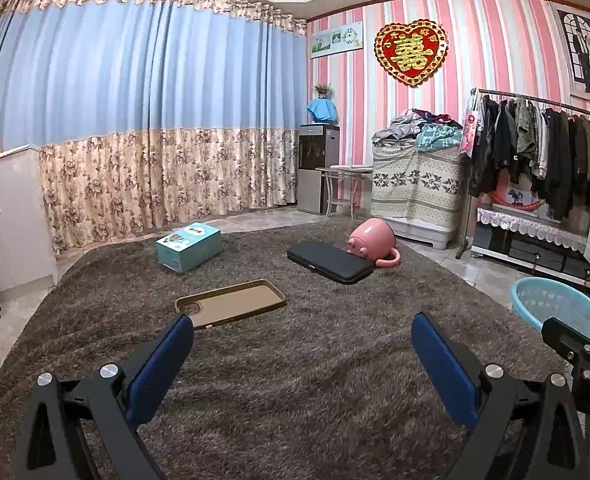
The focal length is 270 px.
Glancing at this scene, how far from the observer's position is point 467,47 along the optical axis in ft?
5.254

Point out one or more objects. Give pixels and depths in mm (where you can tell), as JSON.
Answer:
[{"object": "tan phone case", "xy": [232, 302], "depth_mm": 362}, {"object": "clothes rack", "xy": [560, 147]}, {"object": "pink cup", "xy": [372, 243], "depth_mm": 462}, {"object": "shaggy brown rug", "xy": [301, 398], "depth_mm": 206}, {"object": "small table", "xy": [348, 170], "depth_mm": 2551}, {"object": "teal box", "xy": [189, 247], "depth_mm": 434}]

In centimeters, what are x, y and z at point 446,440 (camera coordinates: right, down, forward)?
(12.3, 16.4, 14.4)

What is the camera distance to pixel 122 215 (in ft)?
6.588

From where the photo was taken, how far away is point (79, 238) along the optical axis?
5.718 feet

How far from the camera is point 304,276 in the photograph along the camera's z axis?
1.448 ft

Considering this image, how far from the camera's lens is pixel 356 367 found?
0.241 m

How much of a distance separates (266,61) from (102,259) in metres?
2.954

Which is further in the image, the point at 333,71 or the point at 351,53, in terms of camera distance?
the point at 333,71

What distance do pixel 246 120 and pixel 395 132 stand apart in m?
1.556

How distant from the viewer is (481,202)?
1.836m

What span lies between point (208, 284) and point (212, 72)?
8.526 ft

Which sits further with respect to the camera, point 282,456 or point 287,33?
point 287,33

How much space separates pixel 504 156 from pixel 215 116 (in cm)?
256.7

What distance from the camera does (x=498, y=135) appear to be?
136.4 cm

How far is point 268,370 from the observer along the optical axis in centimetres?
24.0

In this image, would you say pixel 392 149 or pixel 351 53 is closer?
pixel 392 149

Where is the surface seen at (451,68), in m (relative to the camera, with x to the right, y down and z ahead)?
(1.469, -1.619, 1.806)
